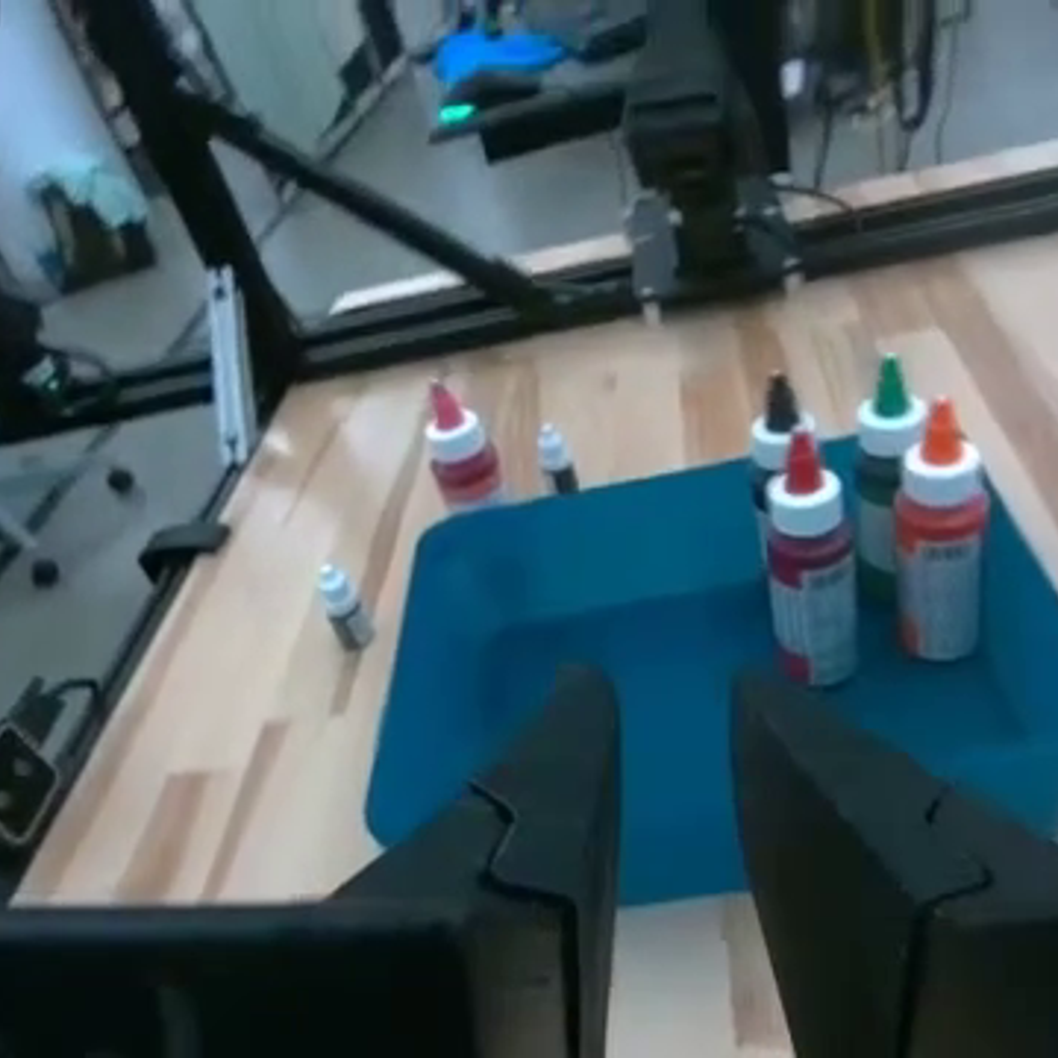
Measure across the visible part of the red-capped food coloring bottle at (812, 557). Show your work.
Physical size ≈ 3.2 cm
Endpoints: (768, 561), (853, 555)
Apparent size = √((853 - 768)² + (561 - 555)²) = 85 px
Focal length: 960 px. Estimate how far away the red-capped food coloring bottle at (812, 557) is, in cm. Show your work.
Distance = focal length · physical size / apparent size = 960 · 3.2 / 85 = 36.1 cm
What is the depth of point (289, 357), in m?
0.788
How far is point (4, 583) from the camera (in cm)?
237.2
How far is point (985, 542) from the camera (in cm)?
37.7
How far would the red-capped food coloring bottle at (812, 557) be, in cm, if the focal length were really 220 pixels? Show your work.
Distance = focal length · physical size / apparent size = 220 · 3.2 / 85 = 8.3 cm
